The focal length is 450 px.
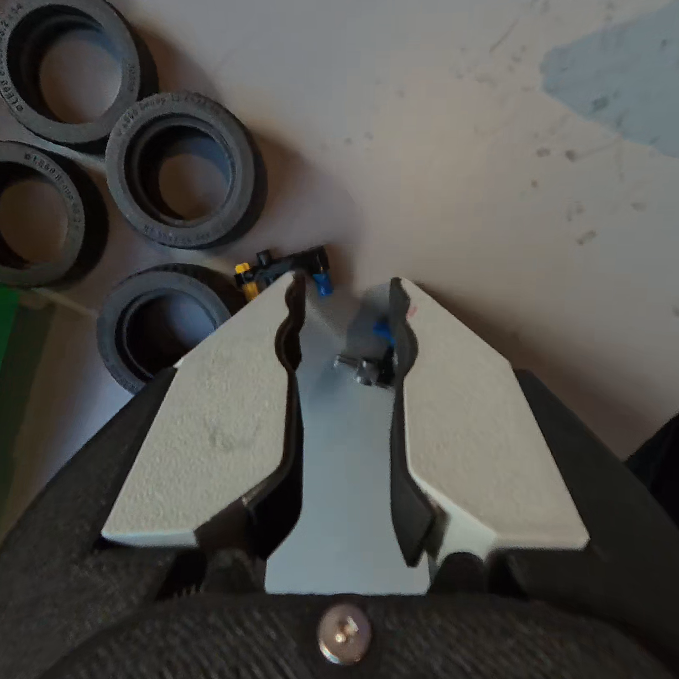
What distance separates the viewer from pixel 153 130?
0.406ft

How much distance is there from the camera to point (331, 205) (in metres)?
0.149

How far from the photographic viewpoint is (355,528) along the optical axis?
17.7 centimetres

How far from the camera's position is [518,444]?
0.254 feet

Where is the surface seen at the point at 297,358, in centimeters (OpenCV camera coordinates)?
(-1.1, 0.5, 11.3)

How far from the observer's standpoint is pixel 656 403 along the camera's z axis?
0.167 metres

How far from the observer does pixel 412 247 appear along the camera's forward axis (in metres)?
0.152

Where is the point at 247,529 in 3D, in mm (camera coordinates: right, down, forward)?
(-14, 29, 70)

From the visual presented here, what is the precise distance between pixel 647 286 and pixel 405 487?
0.138m

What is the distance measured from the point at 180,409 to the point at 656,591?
0.257 ft

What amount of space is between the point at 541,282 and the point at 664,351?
0.181 feet

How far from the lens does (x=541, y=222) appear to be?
0.496 ft

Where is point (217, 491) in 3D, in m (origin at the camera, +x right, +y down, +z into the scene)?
(-0.019, 0.024, 0.071)

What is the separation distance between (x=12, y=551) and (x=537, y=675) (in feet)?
0.223

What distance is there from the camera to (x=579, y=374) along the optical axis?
16.4 cm

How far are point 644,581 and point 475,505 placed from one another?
23 millimetres

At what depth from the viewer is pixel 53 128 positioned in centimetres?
12.7
